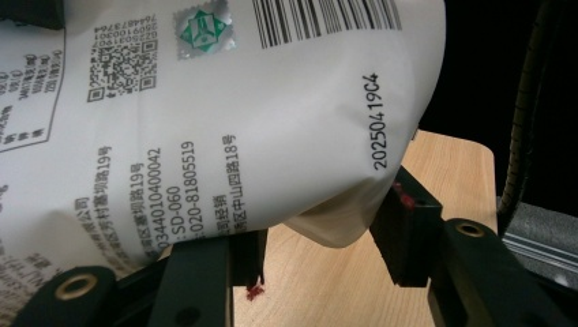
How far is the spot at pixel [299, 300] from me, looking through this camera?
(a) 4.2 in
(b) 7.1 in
b
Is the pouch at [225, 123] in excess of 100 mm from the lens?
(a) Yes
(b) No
b
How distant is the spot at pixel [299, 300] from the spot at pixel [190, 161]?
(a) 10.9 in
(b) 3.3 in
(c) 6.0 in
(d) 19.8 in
c
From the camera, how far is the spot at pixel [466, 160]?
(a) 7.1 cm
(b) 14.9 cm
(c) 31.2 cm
c
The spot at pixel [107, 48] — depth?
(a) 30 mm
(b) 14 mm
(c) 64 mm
c
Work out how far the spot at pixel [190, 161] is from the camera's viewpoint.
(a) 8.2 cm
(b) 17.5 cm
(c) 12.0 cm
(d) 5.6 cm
d
